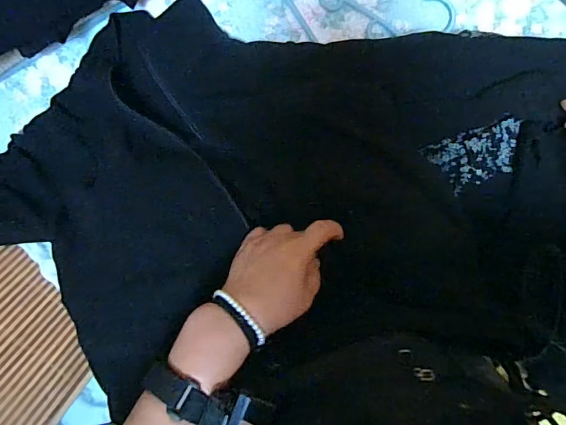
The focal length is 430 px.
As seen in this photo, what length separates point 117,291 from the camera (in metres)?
0.455

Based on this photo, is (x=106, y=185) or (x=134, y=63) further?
(x=134, y=63)

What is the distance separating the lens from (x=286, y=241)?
0.415m

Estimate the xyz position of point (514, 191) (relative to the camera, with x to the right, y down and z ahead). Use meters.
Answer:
(0.250, -0.025, 0.495)

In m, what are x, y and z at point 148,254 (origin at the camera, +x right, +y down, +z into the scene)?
(-0.148, 0.044, 0.467)

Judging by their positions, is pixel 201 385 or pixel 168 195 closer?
pixel 201 385

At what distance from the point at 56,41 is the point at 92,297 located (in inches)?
13.70

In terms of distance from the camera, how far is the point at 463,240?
47.8 cm

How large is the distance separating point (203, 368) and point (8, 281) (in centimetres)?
36.7

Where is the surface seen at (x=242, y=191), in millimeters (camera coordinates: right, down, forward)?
(-47, -25, 481)

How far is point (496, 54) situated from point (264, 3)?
0.986ft

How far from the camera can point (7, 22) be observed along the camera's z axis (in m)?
0.498

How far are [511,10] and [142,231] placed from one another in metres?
0.567

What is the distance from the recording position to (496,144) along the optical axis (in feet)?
1.598

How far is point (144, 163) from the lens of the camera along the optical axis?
51.2cm

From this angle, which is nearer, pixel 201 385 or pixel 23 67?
pixel 201 385

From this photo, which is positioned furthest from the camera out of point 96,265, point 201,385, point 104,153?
point 104,153

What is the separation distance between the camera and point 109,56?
0.552m

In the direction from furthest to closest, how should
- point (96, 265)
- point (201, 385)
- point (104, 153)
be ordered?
1. point (104, 153)
2. point (96, 265)
3. point (201, 385)

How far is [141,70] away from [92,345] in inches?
13.57

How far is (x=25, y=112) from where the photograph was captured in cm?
56.1

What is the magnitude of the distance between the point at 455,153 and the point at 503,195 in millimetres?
67

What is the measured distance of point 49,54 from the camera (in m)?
0.554
